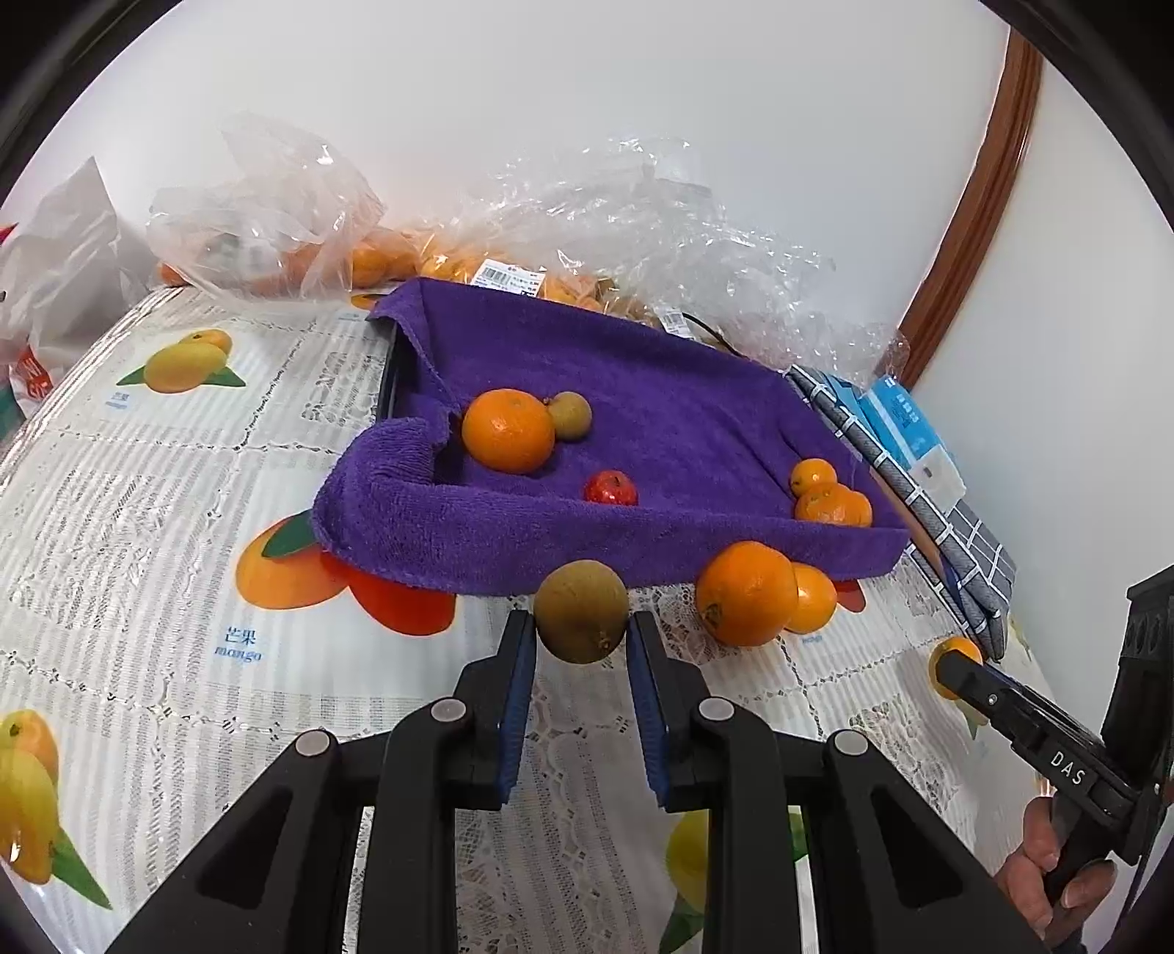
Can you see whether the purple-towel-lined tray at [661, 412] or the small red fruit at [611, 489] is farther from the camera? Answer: The purple-towel-lined tray lies farther out.
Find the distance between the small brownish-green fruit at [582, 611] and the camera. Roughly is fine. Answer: About 4 inches.
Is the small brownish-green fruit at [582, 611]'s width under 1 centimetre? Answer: no
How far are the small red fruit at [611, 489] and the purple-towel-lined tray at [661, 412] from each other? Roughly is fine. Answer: Straight line: 5 inches.
